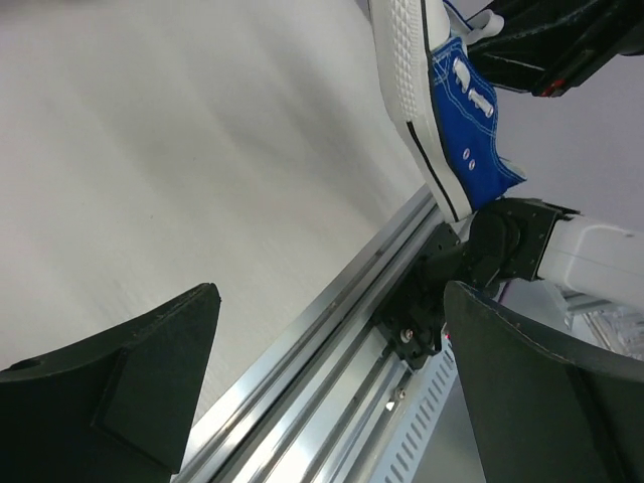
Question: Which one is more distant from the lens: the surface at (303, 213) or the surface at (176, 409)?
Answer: surface at (303, 213)

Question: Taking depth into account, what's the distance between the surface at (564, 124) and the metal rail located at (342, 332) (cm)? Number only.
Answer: 46.5

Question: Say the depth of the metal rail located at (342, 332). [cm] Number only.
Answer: 34.0

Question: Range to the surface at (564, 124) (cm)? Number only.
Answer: 55.9

